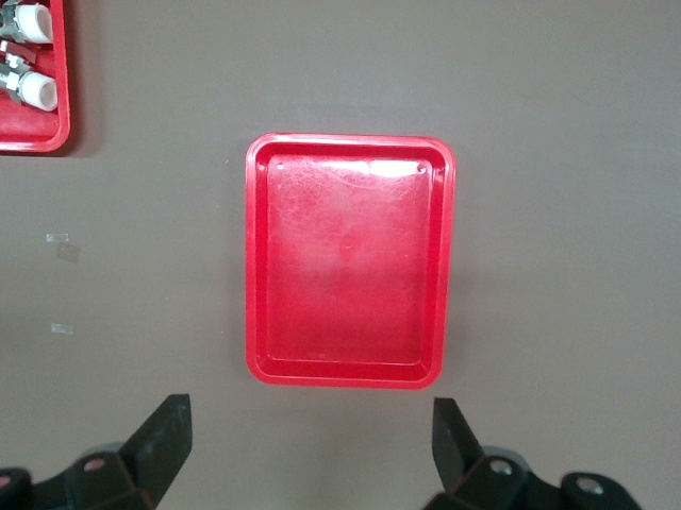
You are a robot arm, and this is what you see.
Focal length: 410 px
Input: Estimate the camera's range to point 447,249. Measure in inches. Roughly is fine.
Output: 21 inches
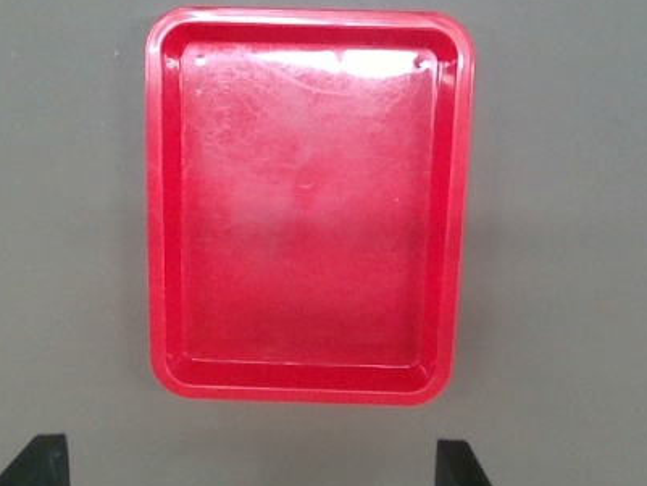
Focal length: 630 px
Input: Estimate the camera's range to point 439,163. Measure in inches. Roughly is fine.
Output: 21 inches
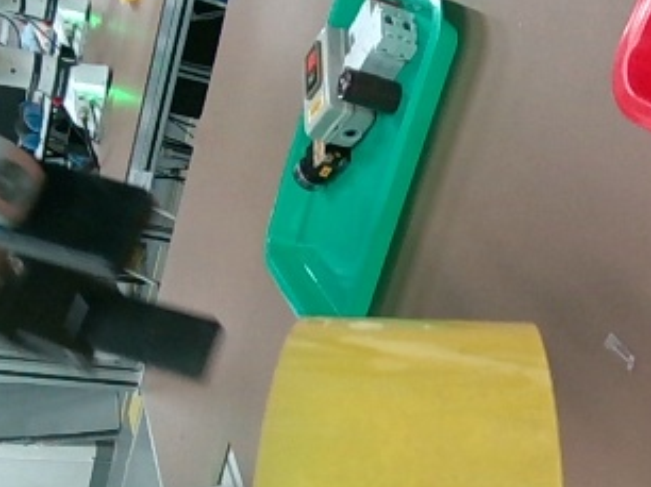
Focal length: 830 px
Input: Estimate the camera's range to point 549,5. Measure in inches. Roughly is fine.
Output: 22 inches
